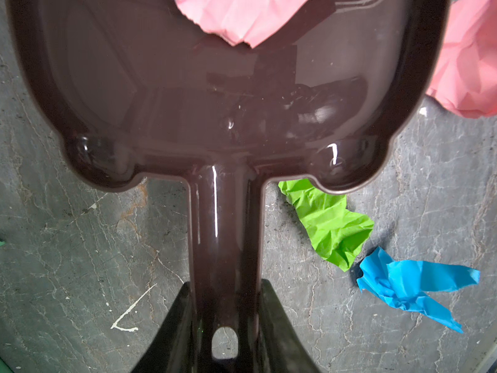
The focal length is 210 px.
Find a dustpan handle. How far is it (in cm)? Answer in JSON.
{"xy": [240, 204], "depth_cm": 8.1}
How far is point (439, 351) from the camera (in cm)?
19.2
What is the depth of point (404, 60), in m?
0.086
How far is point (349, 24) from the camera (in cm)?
8.5
